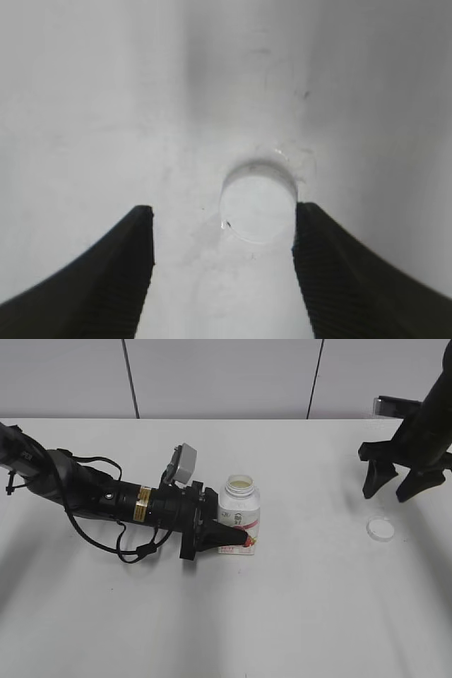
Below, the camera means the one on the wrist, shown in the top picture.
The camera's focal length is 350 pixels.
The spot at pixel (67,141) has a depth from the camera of 7.0 inches.
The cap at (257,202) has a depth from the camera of 6.5 inches.
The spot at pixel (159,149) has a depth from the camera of 6.8 inches.
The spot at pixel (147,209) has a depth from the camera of 4.4 inches.
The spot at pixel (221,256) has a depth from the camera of 7.5 inches.
